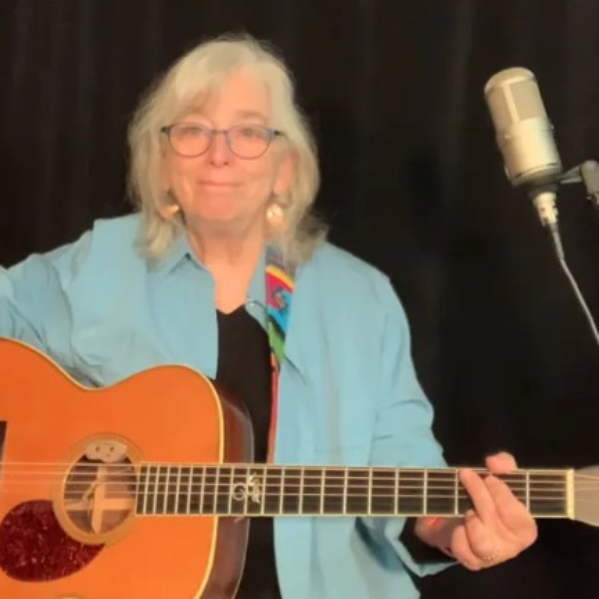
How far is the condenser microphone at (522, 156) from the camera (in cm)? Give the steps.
Edge pixels: (506, 68), (549, 227)
Physical span across the line of sight ~ 20.5 cm
Span in the image = sqrt((549 - 506)**2 + (227 - 68)**2) = 165 px
Focal length ~ 980 px
Distance = focal length * physical span / span in the image = 980 * 20.5 / 165 = 121.8 cm
